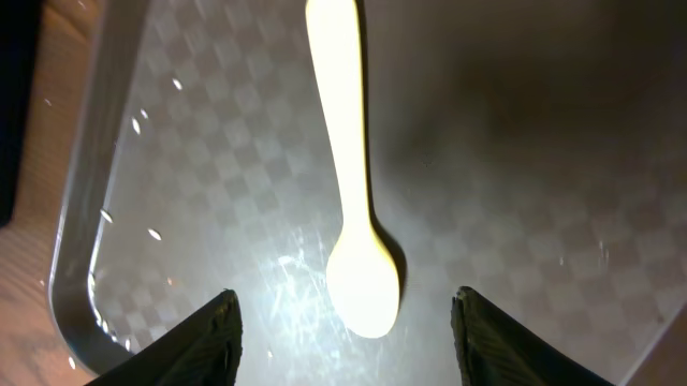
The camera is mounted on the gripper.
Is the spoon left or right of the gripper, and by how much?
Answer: right by 0.4 inches
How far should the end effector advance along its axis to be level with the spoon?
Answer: 2.6 inches
